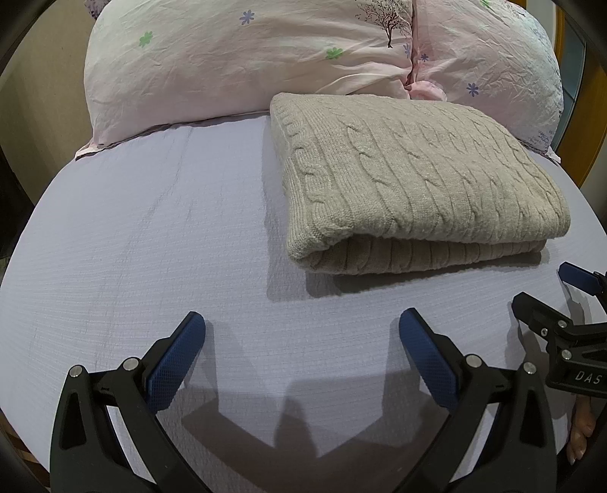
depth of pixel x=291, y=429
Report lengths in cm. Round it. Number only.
8

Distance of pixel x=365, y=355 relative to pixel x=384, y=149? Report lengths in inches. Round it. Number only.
4

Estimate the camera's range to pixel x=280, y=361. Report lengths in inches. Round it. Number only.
4

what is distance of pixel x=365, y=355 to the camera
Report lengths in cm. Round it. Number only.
10

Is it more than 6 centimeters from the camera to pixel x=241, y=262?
Yep.

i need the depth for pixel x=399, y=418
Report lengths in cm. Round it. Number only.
8

